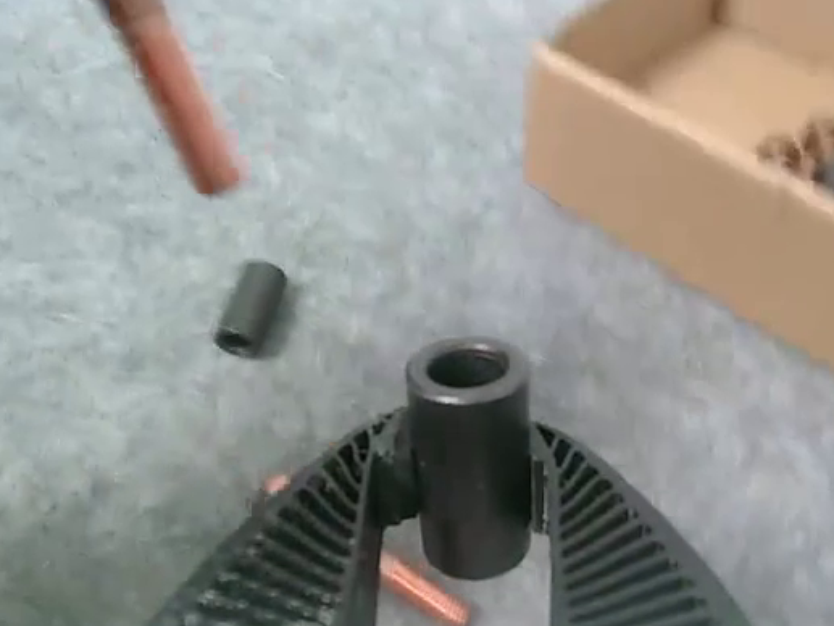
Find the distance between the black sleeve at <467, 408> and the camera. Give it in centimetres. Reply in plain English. In camera coordinates, the black sleeve at <467, 408> has a depth of 11.1 centimetres.
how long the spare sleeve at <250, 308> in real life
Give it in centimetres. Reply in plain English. Lengthwise, the spare sleeve at <250, 308> comes in at around 3.7 centimetres.
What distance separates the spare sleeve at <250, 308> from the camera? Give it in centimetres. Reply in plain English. From the lens, the spare sleeve at <250, 308> is about 26.6 centimetres away.
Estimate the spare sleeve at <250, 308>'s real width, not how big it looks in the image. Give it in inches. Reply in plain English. In reality, the spare sleeve at <250, 308> is 0.7 inches wide.
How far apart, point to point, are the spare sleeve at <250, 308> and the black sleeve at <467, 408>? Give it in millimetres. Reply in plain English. In the real scene, the spare sleeve at <250, 308> and the black sleeve at <467, 408> are separated by 179 millimetres, point to point.
